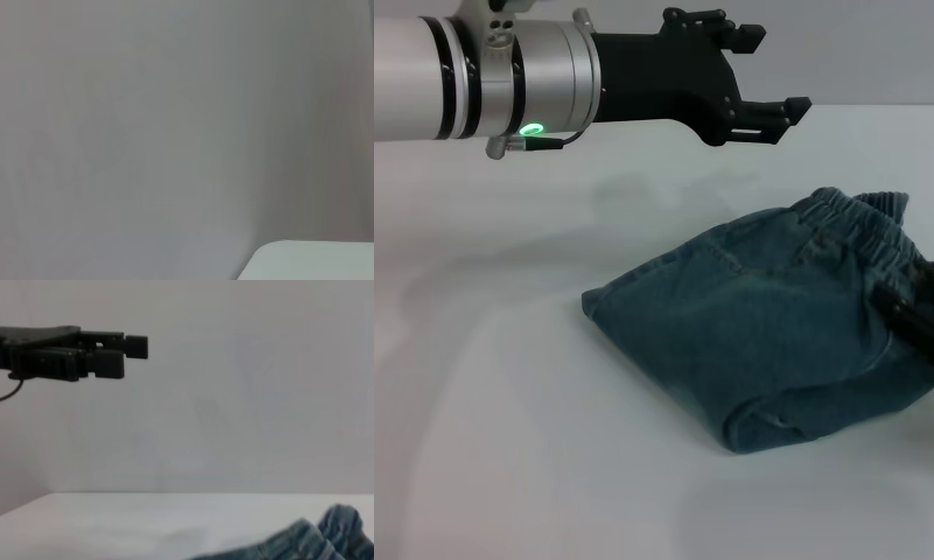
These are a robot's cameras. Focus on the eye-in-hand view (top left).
> The spot at (x=129, y=51) to the spot at (x=167, y=251), how far? Use millimetres.
171 mm
> Can you tell me whether the spot at (x=314, y=70) or the spot at (x=129, y=51) is closer to the camera?
the spot at (x=129, y=51)
> What distance is the spot at (x=122, y=96) from the camera at? Use millimetres.
548 mm
> I want to know how far the spot at (x=122, y=96) is from the spot at (x=356, y=148). Use millimetres.
785 mm
> what depth is the spot at (x=167, y=251) at
Use millimetres.
605 mm
> Estimate the camera's range to the spot at (x=349, y=69). Use millimetres.
1222 mm
